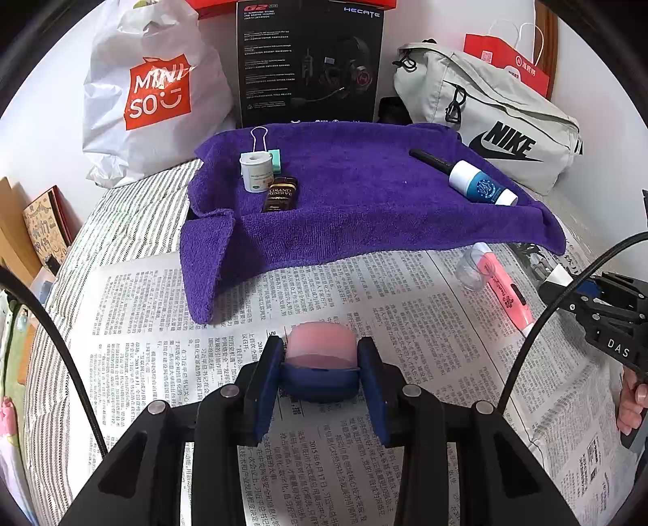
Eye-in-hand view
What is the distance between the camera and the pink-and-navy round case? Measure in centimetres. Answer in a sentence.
I'd say 10.5 centimeters.
